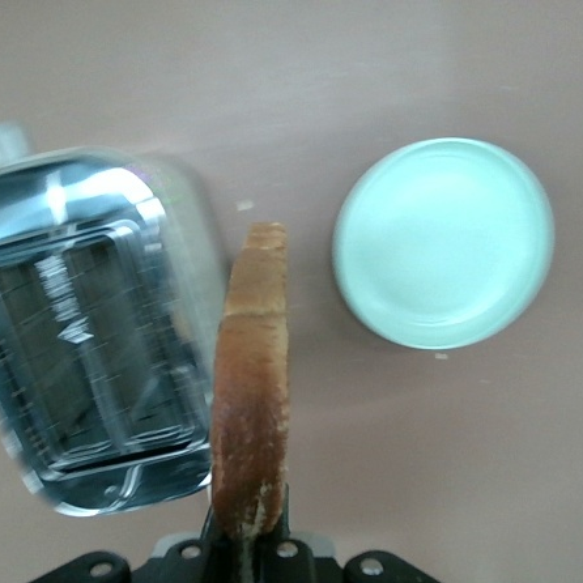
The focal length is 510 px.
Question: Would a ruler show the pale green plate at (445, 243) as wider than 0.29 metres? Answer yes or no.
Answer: No.

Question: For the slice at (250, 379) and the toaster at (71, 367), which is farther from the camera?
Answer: toaster

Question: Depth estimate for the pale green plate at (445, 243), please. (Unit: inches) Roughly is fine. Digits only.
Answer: 19

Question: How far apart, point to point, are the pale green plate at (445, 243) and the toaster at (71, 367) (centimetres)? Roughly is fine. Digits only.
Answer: 35

